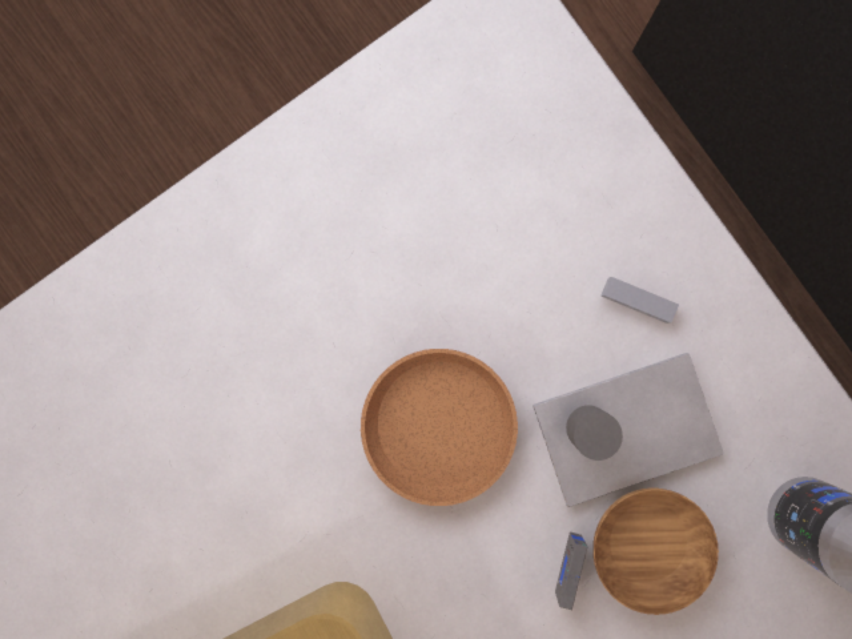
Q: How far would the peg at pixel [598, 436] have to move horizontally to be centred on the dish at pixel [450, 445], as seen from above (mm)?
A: 124
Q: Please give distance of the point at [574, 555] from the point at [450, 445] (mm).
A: 134
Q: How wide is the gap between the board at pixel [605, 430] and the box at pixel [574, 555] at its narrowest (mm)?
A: 23
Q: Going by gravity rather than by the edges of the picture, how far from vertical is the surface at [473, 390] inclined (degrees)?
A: 90
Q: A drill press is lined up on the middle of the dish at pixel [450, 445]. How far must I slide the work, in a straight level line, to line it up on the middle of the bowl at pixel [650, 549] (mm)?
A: 202
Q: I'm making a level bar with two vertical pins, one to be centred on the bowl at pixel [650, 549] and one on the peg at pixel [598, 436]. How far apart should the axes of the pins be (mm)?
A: 110
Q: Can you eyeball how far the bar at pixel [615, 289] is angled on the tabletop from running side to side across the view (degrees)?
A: 22
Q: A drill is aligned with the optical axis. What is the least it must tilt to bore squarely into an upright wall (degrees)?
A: 86
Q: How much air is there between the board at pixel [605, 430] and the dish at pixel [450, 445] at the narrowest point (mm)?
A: 18
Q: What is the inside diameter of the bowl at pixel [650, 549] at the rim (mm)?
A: 99
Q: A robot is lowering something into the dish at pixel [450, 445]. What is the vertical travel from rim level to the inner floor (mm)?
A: 21
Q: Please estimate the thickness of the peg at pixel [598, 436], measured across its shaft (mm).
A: 38
